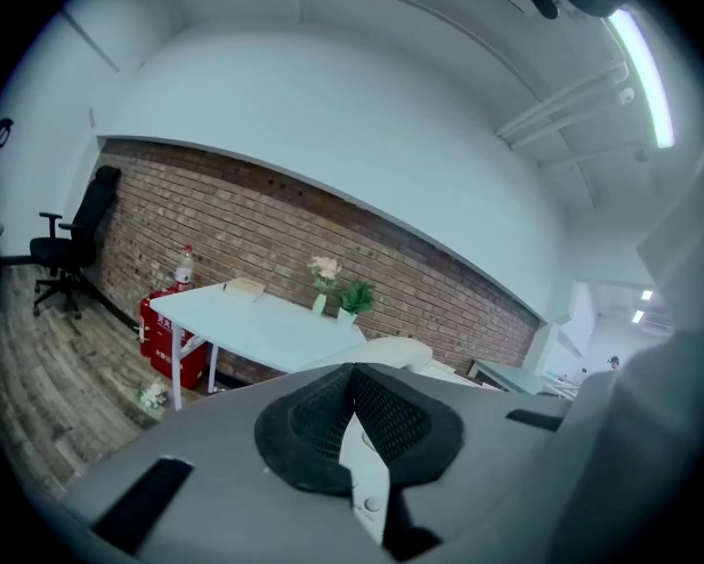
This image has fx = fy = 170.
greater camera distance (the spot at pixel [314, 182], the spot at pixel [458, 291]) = The spot at pixel [458, 291].
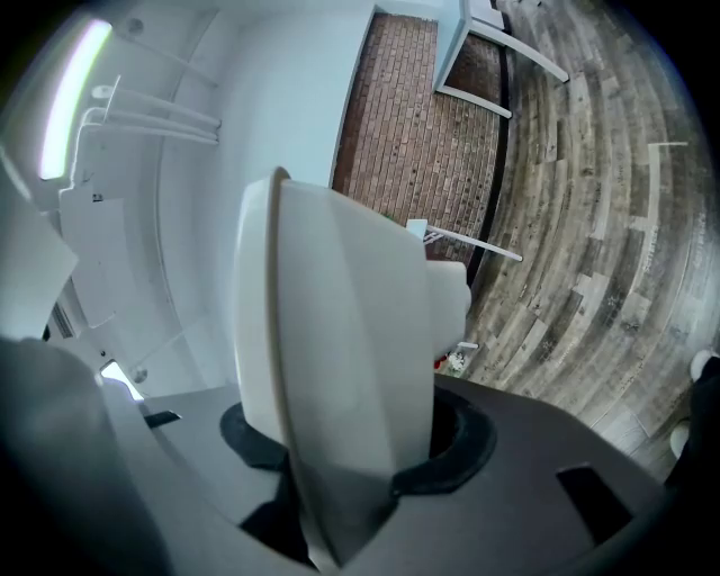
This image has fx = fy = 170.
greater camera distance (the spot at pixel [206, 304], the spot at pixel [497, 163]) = The spot at pixel [206, 304].
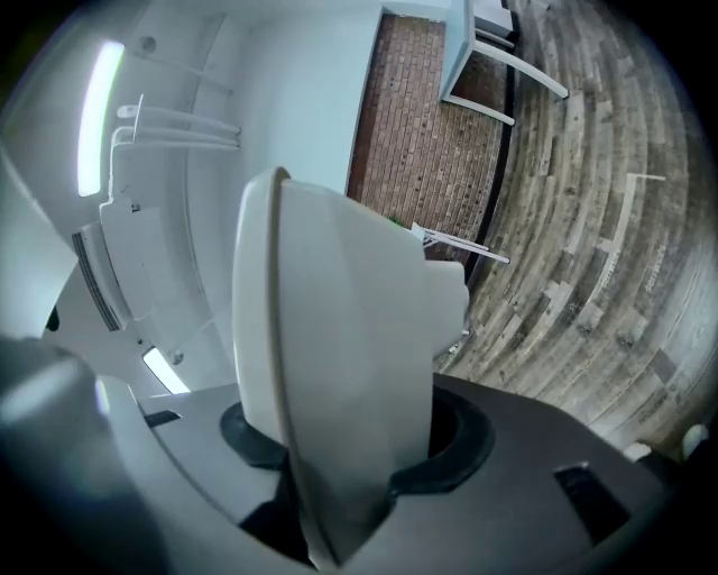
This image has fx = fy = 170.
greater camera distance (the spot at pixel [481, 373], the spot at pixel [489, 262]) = The spot at pixel [489, 262].
